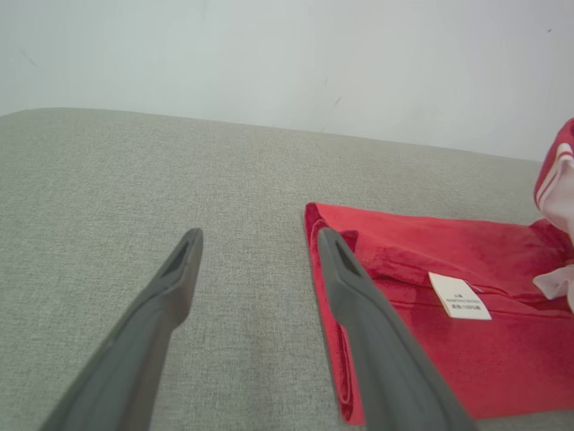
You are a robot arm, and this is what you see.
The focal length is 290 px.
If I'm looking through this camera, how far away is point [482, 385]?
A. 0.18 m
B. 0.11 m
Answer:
A
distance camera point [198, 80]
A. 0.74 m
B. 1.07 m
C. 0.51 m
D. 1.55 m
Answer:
C
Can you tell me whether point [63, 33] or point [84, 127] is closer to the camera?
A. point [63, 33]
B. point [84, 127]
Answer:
B
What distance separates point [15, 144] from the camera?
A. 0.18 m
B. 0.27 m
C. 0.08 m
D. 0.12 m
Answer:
B
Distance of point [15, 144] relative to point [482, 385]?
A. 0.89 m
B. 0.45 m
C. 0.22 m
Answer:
B
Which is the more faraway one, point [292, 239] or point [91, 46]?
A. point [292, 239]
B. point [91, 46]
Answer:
B
